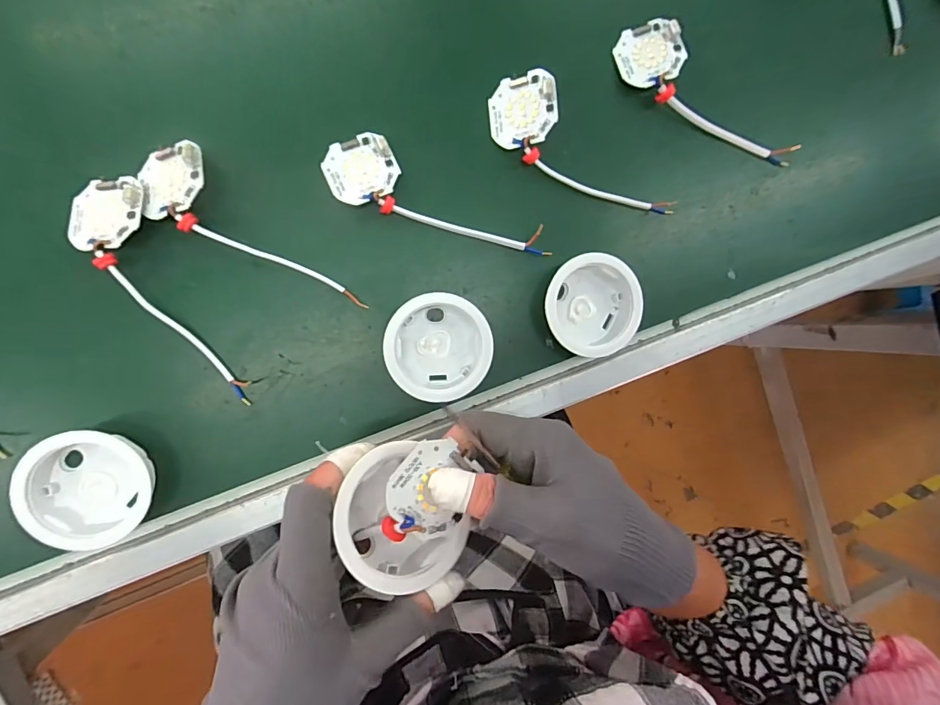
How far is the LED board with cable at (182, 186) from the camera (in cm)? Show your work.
Endpoints: (186, 139), (366, 309)
True size ≈ 16.2 cm
Size in pixels = sqrt((366 - 186)^2 + (309 - 139)^2) = 248 px
Focal length ≈ 440 px
Distance = focal length * true size / size in pixels = 440 * 16.2 / 248 = 28.7 cm
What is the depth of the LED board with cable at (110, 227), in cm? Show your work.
Endpoints: (121, 176), (246, 405)
True size ≈ 16.8 cm
Size in pixels = sqrt((246 - 121)^2 + (405 - 176)^2) = 261 px
Distance = focal length * true size / size in pixels = 440 * 16.8 / 261 = 28.3 cm
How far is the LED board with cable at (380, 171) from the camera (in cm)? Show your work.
Endpoints: (319, 165), (543, 226)
True size ≈ 16.4 cm
Size in pixels = sqrt((543 - 319)^2 + (226 - 165)^2) = 232 px
Distance = focal length * true size / size in pixels = 440 * 16.4 / 232 = 31.1 cm
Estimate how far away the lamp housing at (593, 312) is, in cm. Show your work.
Endpoints: (593, 252), (593, 359)
True size ≈ 7.9 cm
Size in pixels = 359 - 252 = 107 px
Distance = focal length * true size / size in pixels = 440 * 7.9 / 107 = 32.5 cm
